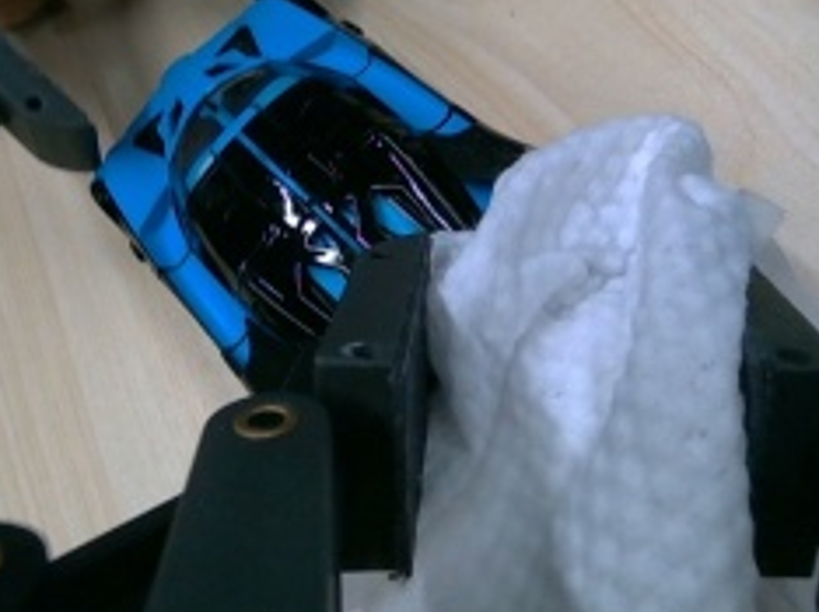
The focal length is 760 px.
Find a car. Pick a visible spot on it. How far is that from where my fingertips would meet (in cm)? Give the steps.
Where the fingertips would meet: pixel (531, 286), depth ≈ 11.2 cm
Car: pixel (295, 155), depth ≈ 14.9 cm
Forward = object depth - fingertip depth = 14.9 - 11.2 = 3.7 cm
Right of the fingertips ≈ -4.3 cm
Down from the fingertips ≈ -2.3 cm
Total distance = √(forward² + right² + down²) = √(3.7² + (-4.3)² + (-2.3)²) = 6.1 cm
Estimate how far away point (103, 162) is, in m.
0.170
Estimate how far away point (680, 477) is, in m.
0.073
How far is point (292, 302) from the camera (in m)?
0.138
